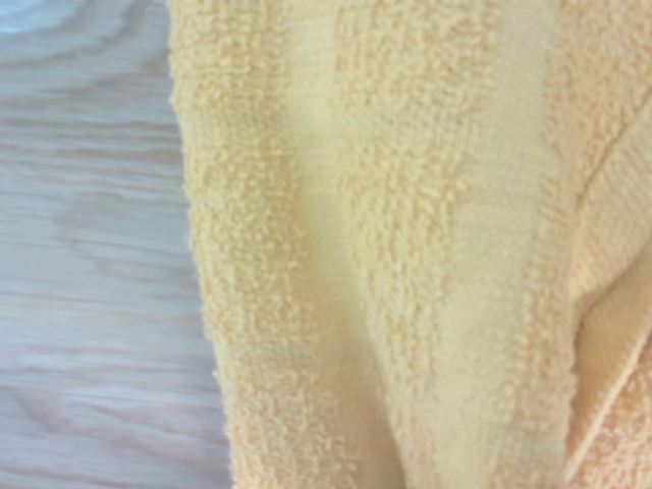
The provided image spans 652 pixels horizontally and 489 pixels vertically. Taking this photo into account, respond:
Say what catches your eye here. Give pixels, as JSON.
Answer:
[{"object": "counter", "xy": [91, 284]}, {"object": "cloth", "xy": [408, 246]}]

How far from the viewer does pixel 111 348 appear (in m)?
0.137

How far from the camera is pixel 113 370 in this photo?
0.138 m

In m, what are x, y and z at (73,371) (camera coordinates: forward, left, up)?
(0.138, 0.058, -0.028)

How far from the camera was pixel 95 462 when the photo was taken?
0.458 ft

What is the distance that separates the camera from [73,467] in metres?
0.140

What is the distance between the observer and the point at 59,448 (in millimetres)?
140

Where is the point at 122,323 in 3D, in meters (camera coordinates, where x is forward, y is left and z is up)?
(0.137, 0.047, -0.017)

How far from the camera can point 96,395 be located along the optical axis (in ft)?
0.454

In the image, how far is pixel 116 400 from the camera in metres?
0.138

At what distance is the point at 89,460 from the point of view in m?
0.140
